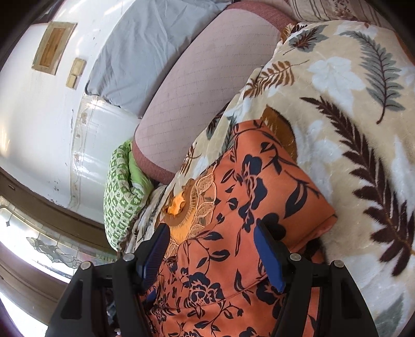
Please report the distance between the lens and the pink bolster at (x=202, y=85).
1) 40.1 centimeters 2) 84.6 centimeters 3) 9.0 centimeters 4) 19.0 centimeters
1
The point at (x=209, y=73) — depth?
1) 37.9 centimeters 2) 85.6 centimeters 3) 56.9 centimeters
1
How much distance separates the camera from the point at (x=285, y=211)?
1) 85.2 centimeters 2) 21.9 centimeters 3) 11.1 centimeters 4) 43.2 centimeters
3
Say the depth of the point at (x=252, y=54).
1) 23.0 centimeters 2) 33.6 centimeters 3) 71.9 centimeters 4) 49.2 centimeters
2
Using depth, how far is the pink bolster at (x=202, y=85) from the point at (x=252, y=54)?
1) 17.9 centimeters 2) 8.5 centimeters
1
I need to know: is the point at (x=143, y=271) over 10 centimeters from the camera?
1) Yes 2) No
2
